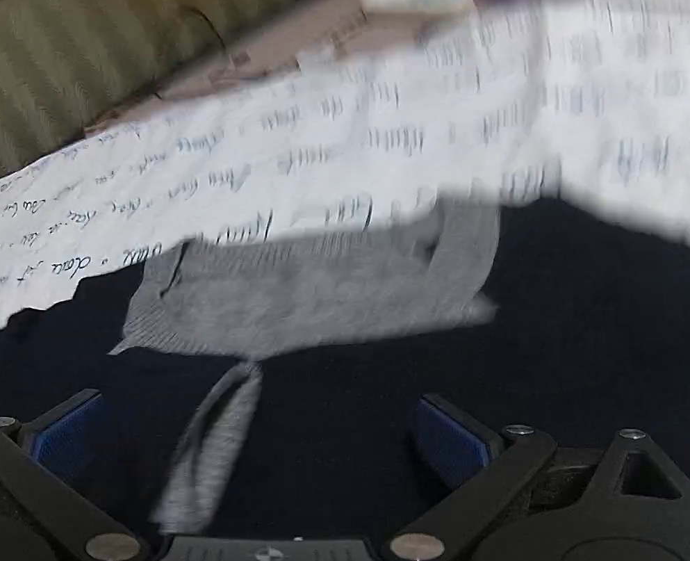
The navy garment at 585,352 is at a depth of 169 mm.
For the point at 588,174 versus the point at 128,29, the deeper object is the point at 128,29.
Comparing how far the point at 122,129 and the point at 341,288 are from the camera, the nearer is the point at 341,288.
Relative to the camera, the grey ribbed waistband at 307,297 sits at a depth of 243 mm.
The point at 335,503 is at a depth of 145 mm.
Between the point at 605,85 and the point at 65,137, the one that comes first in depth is the point at 605,85.
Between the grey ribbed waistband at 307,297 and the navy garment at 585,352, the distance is 128 mm.
